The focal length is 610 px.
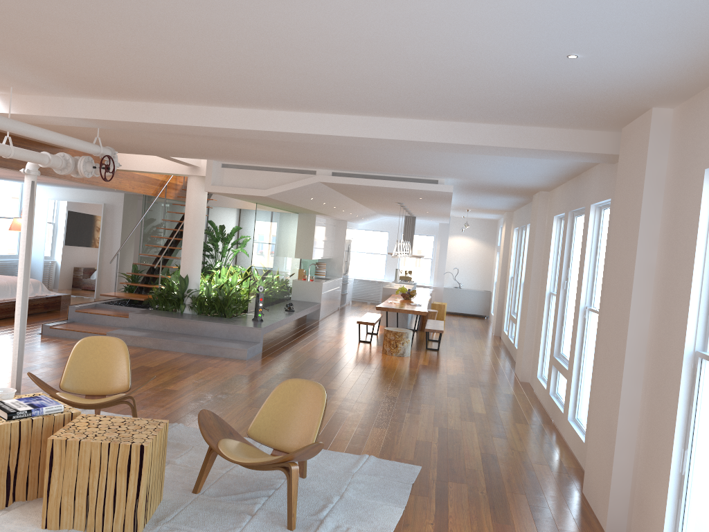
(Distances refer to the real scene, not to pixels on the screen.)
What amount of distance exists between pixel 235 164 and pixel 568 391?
5273 millimetres

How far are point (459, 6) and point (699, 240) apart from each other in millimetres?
1884

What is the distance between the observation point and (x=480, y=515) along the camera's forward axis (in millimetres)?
4160

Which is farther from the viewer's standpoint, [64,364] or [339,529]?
[64,364]

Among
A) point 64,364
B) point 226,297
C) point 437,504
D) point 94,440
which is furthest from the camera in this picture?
point 226,297

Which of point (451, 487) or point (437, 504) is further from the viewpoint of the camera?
point (451, 487)

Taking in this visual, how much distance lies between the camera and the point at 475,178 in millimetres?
7827

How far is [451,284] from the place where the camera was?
1739 centimetres

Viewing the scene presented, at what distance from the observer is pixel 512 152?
511 centimetres

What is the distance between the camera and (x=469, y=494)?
450 centimetres

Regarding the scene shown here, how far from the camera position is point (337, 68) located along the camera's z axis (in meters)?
3.72

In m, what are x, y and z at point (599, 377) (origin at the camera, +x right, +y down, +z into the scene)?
(1.83, 0.84, 4.59)

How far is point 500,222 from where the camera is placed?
1630 centimetres

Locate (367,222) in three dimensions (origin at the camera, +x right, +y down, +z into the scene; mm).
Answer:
(365, -1254, 17513)

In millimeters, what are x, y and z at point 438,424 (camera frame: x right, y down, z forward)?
(849, 1604, 6197)

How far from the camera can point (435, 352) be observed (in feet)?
34.6

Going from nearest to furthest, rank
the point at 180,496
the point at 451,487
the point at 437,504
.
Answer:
the point at 180,496 → the point at 437,504 → the point at 451,487

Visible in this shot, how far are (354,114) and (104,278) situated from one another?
10.2 m

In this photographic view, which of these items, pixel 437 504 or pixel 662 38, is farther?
pixel 437 504

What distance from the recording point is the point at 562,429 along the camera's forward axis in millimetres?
6252

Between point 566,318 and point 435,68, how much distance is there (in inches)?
170

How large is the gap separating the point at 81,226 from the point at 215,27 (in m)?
11.6

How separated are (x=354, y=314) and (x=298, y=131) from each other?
9.96 m
